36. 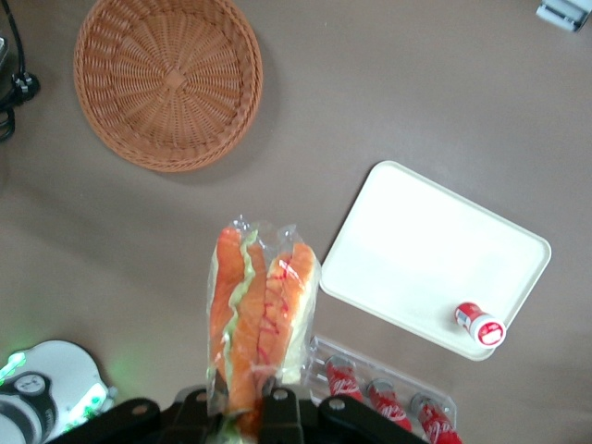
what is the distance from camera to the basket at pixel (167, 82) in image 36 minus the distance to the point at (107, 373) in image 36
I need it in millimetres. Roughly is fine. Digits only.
-99
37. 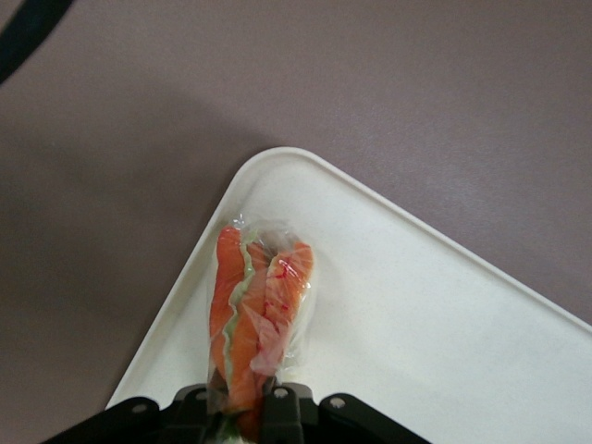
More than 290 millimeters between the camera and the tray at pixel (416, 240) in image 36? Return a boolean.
True
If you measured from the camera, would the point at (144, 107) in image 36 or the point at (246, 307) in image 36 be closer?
point at (246, 307) in image 36
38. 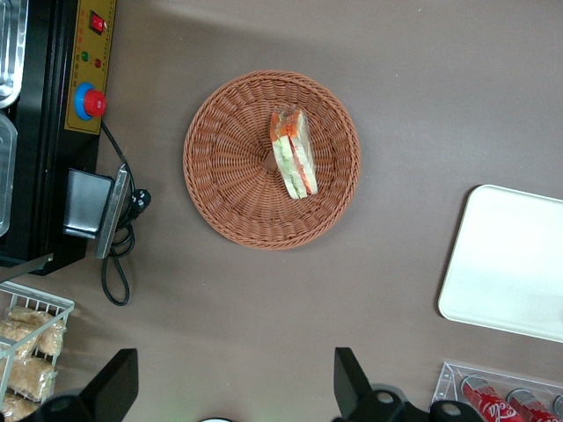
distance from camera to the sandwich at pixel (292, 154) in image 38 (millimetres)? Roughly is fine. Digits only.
501
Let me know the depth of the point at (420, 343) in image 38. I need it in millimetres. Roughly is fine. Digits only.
659
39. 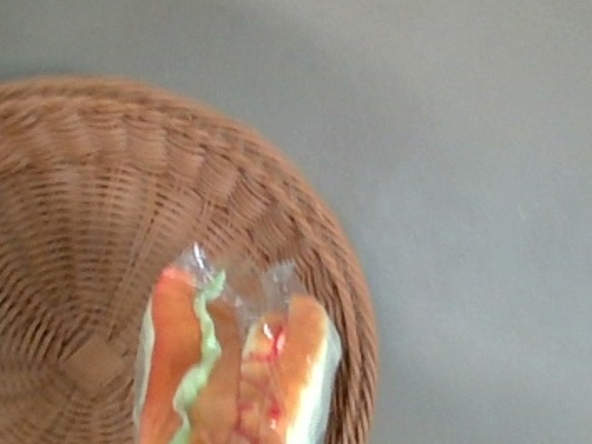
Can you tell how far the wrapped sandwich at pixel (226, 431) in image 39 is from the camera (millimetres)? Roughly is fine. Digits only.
146
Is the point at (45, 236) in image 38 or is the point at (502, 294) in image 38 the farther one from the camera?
point at (502, 294) in image 38
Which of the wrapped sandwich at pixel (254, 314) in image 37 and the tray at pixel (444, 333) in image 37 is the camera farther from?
tray
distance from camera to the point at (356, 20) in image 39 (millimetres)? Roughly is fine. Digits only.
370
